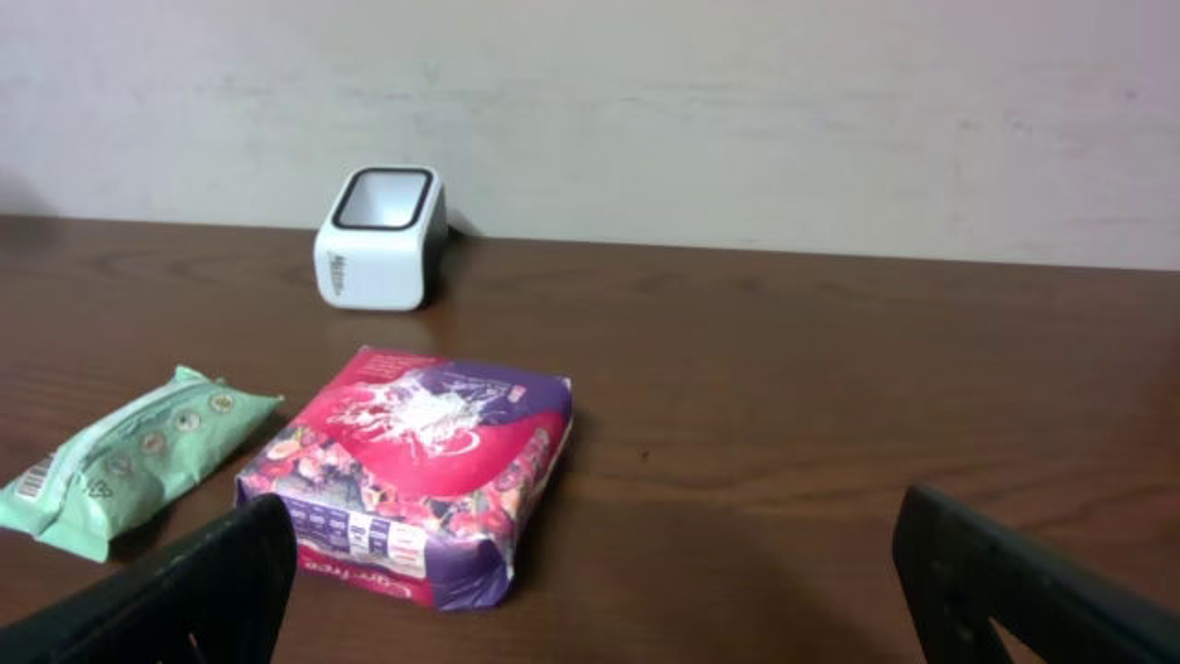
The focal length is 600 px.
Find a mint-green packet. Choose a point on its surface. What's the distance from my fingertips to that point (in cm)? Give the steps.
Where the fingertips would meet: pixel (583, 549), depth ~ 9.5 cm
Mint-green packet: pixel (150, 450), depth ~ 30.7 cm
Ahead = object depth - fingertip depth = 30.7 - 9.5 = 21.2 cm
Right of the fingertips ~ -22.5 cm
Down from the fingertips ~ 2.8 cm
Straight-line distance = sqrt(ahead**2 + right**2 + down**2) = sqrt(21.2**2 + (-22.5)**2 + 2.8**2) = 31.0 cm
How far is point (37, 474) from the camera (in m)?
0.28
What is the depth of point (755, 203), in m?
0.56
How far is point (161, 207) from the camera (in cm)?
64.0
